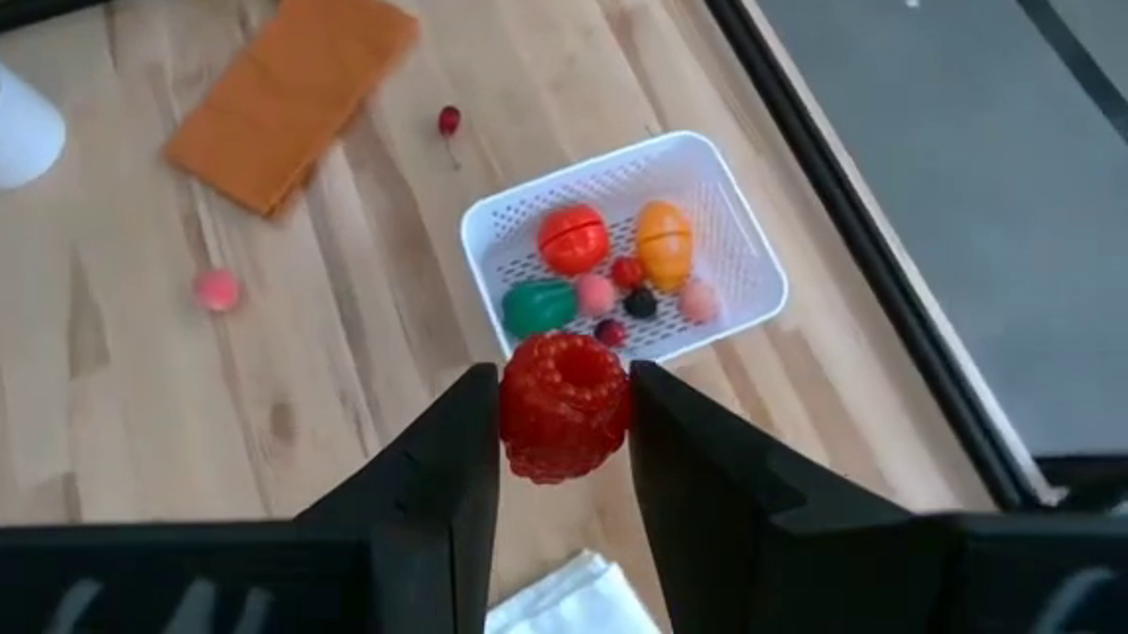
Operator: What would you say the width of the red tomato near 573,229 is (centimeters)?
Robot: Approximately 5.2 cm.
Operator: Tell me: the red berry near 565,400 or the red tomato near 573,229, which is nearer the camera?
Robot: The red berry.
Operator: How far away does the pink ball near 597,292 sit from the point where this was shot (centimeters)?
Robot: Approximately 48.4 cm.
